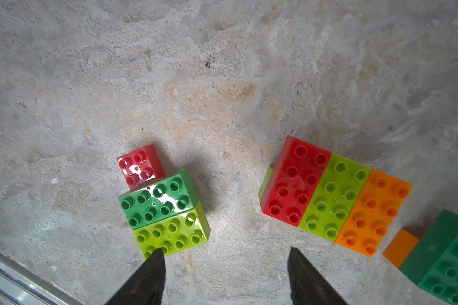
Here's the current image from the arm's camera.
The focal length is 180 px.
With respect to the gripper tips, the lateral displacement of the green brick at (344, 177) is 93 millimetres right.
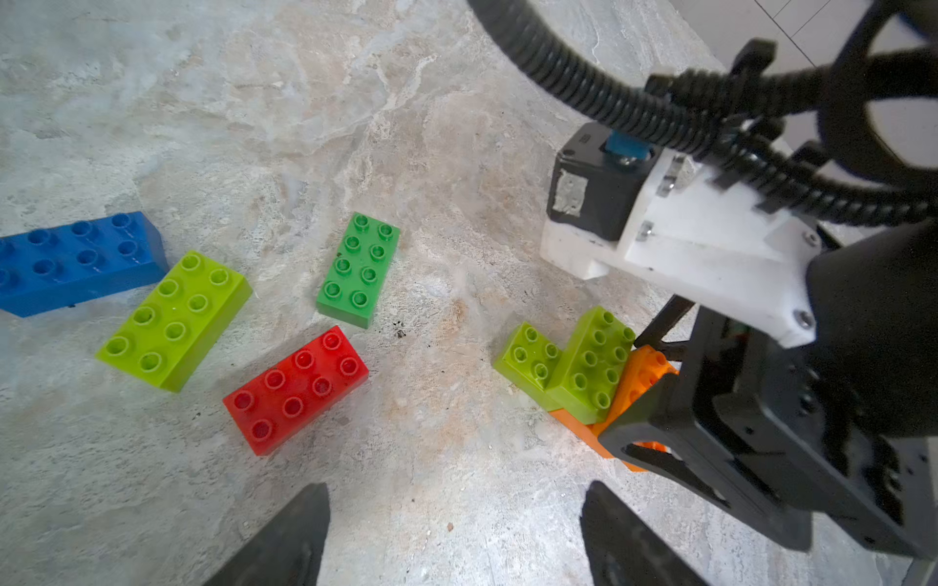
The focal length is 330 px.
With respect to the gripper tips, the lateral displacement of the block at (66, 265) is 189 millimetres left.
